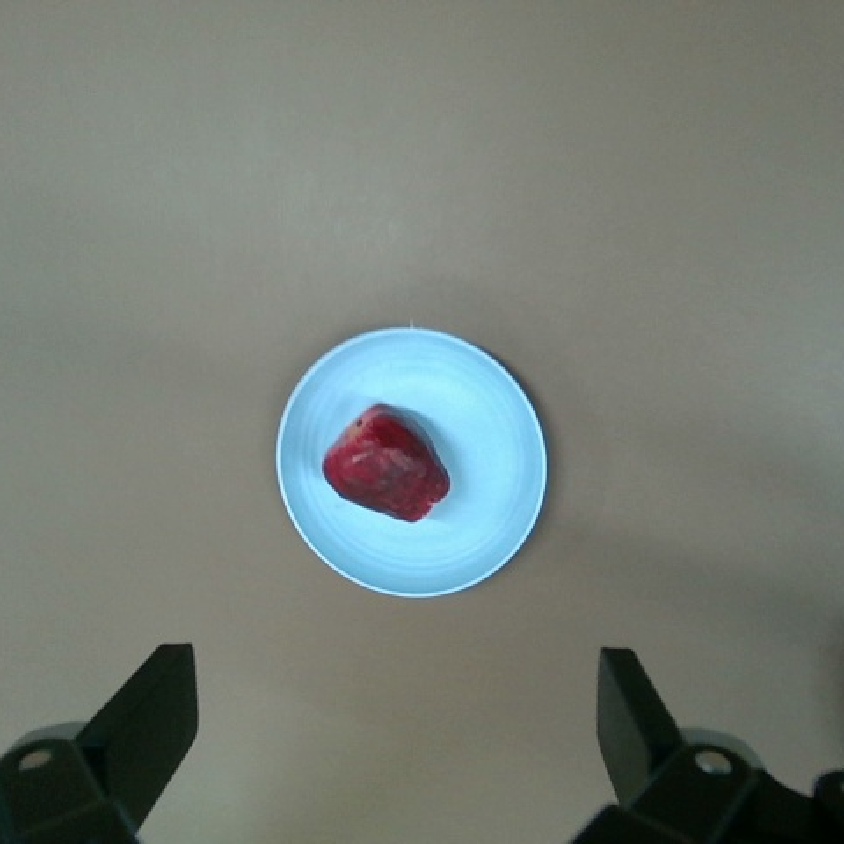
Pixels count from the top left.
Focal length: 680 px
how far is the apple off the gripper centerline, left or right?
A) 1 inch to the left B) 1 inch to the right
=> A)
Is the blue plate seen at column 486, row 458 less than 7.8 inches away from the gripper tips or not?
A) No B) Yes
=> A)
